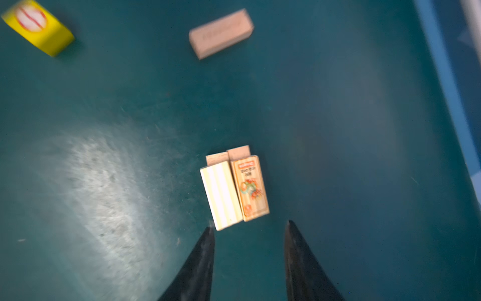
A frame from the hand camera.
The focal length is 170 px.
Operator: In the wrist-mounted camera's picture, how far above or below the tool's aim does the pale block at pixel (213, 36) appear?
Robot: About 9.7 centimetres up.
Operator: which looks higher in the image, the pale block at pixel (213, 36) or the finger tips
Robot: The pale block at pixel (213, 36) is higher in the image.
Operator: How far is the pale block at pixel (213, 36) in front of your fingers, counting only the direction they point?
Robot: About 16.3 centimetres.
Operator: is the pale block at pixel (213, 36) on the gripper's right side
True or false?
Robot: False
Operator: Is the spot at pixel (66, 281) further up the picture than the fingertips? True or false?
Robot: False.
